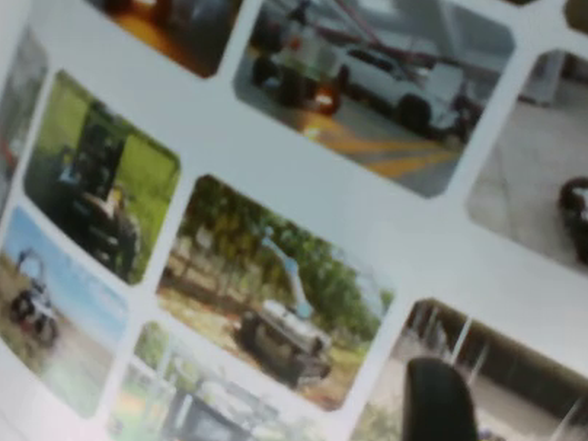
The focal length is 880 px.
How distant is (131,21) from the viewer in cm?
15.6

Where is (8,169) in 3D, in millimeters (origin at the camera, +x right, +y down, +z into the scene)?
(-59, -11, 183)

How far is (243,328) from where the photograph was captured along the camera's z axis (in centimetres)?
15.1

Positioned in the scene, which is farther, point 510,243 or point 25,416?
point 25,416

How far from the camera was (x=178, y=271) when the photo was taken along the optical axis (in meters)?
0.156

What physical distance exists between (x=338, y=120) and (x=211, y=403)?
5.6cm

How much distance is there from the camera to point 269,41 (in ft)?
0.459

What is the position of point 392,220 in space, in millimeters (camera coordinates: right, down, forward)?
(15, 0, 136)

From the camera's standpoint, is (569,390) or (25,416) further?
(25,416)

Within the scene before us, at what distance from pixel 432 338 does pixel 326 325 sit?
18 mm

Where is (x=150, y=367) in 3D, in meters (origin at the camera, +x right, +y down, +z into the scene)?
(-0.026, 0.027, 0.163)

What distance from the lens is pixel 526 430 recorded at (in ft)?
0.441

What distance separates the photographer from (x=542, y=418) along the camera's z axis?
0.436 feet

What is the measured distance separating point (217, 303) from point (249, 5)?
51 mm

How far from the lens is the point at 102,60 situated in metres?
0.161

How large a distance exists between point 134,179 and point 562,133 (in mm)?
75

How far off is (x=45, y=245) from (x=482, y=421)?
0.295ft

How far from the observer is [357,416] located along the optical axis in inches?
5.71

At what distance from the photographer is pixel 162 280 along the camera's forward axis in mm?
158

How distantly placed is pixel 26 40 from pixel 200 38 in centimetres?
5.4
